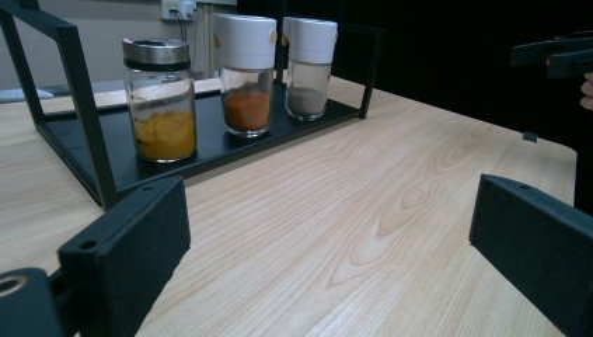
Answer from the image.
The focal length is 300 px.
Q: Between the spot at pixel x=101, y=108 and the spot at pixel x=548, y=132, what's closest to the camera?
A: The spot at pixel x=101, y=108 is closer.
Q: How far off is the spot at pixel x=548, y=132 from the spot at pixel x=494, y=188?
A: Best guess: 80.9 cm.
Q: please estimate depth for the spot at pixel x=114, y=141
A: About 34.0 cm.
